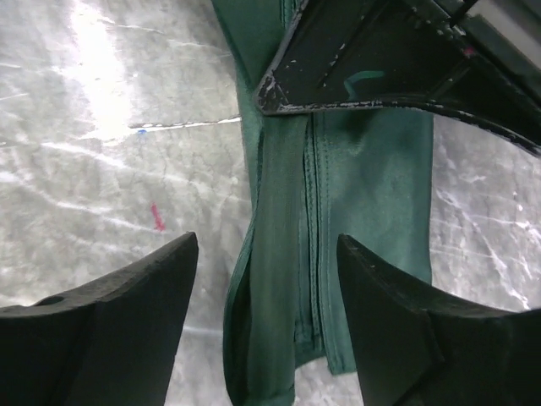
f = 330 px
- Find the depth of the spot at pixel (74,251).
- 173 mm
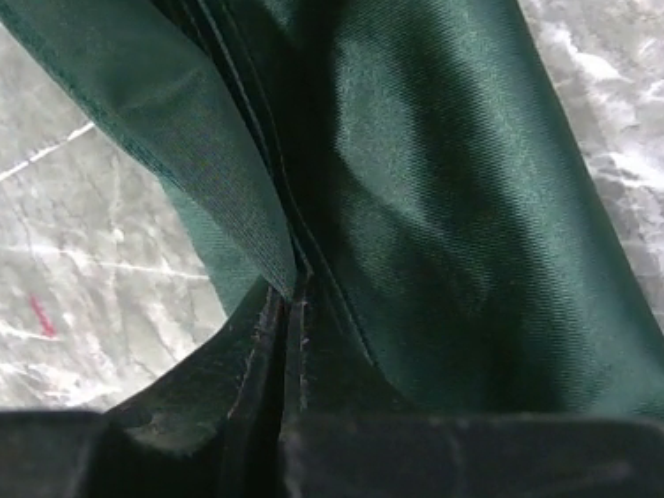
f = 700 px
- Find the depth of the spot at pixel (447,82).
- 144 mm
